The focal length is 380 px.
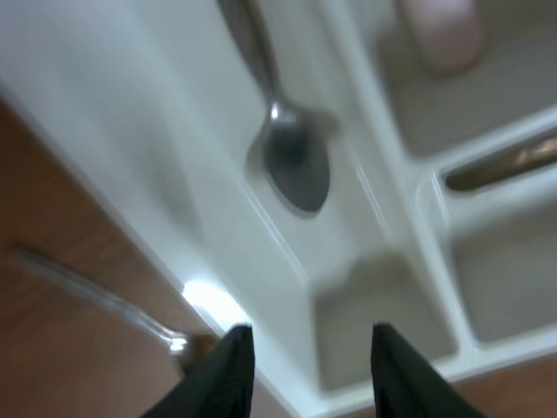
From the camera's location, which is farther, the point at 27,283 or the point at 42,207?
the point at 27,283

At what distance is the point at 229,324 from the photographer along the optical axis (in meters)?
0.160

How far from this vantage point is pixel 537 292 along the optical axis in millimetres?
165

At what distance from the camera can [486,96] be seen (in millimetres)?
117

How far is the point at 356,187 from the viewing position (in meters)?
0.176

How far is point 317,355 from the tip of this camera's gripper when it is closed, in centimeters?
10.9

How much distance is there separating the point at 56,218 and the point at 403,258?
0.177m

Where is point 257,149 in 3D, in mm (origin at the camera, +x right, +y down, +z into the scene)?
(-9, -26, 169)

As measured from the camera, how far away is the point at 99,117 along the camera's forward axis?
126 millimetres

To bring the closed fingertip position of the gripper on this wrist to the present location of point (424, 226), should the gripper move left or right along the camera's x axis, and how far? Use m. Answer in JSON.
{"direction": "right", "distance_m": 0.043}

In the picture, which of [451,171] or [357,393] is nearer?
[451,171]

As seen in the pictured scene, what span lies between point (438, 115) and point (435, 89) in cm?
1.2

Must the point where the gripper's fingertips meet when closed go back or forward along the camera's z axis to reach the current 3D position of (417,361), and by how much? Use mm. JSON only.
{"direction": "back", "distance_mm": 26}

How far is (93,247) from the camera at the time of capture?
0.678 feet

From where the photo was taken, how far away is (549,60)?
0.360 feet

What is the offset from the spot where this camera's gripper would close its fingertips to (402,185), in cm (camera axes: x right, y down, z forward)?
(3.3, -4.2, 2.8)

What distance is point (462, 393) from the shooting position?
26.1 centimetres

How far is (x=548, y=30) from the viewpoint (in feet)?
0.373

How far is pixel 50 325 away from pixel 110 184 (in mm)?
160

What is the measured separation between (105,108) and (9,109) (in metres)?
0.070

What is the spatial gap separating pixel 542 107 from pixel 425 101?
0.036 meters

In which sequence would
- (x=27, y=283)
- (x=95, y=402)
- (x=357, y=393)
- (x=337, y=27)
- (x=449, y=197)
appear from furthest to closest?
1. (x=95, y=402)
2. (x=27, y=283)
3. (x=357, y=393)
4. (x=449, y=197)
5. (x=337, y=27)

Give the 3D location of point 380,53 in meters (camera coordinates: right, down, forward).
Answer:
(0.039, -0.060, 0.143)

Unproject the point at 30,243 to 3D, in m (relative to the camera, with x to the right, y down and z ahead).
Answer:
(-0.128, 0.018, 0.207)

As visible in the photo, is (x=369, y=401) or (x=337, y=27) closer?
(x=337, y=27)

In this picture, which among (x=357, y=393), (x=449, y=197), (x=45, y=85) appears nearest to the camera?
(x=45, y=85)
